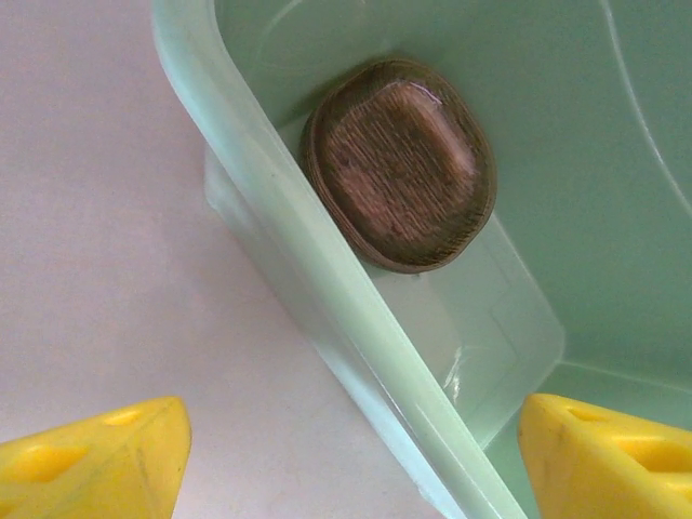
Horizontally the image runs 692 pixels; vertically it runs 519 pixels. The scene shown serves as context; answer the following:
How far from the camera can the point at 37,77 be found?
253mm

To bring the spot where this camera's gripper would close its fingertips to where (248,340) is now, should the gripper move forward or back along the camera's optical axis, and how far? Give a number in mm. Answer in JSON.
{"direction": "forward", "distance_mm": 195}

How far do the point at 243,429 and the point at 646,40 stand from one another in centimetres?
33.4

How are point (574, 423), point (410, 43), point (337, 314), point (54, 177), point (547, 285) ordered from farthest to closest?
point (547, 285) → point (410, 43) → point (54, 177) → point (337, 314) → point (574, 423)

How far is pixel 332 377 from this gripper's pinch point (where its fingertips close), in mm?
223

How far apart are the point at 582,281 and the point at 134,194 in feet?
1.146

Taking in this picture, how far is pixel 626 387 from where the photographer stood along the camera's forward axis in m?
0.333

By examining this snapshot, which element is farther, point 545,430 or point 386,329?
point 386,329

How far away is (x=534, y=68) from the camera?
0.283m

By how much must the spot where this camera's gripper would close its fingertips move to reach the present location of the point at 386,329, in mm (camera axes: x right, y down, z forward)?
(9, -17, 16)

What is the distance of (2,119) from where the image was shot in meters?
0.245

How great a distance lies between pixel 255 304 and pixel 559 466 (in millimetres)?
238

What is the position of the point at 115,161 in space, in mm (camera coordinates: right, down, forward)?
(-146, -61, 266)

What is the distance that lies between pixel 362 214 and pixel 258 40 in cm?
13.9

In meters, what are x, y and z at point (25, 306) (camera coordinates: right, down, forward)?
(-0.184, 0.027, 0.241)

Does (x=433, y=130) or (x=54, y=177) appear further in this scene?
(x=433, y=130)

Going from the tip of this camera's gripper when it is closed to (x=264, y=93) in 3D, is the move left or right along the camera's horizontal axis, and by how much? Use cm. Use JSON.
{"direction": "left", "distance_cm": 4.7}

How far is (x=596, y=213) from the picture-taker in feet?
1.022

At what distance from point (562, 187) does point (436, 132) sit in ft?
0.342

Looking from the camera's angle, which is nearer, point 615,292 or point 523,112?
point 523,112

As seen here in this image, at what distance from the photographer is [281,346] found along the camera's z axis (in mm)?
297

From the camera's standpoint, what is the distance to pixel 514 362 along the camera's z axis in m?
0.376

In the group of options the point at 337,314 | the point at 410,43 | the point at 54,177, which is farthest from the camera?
the point at 410,43

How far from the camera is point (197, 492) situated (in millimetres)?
266

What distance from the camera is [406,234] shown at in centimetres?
30.2

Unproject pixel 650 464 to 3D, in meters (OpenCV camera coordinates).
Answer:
(0.051, 0.035, 0.071)
